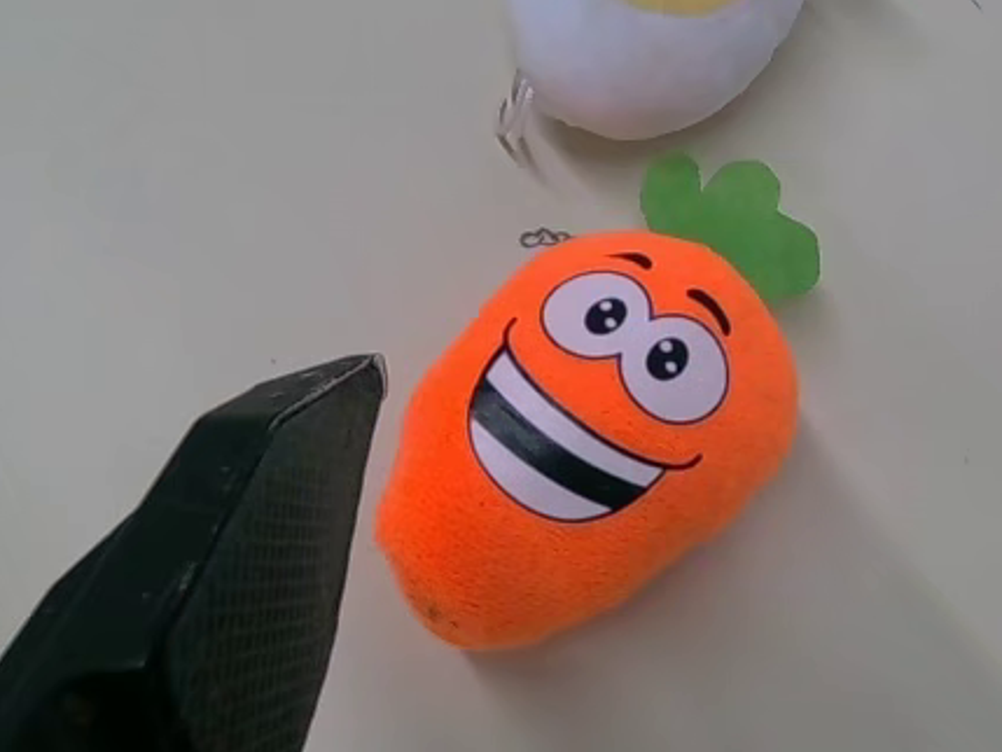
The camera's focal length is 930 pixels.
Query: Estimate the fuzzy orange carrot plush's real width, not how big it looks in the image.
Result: about 5.9 cm
